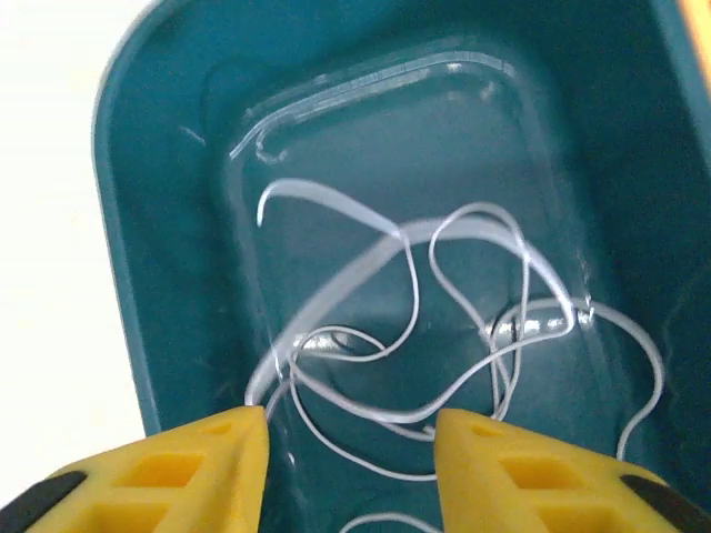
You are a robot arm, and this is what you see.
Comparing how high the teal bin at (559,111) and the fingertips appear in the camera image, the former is higher.
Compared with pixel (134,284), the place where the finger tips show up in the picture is lower.
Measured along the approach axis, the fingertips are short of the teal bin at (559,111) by 4in.
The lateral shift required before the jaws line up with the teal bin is 3in right.
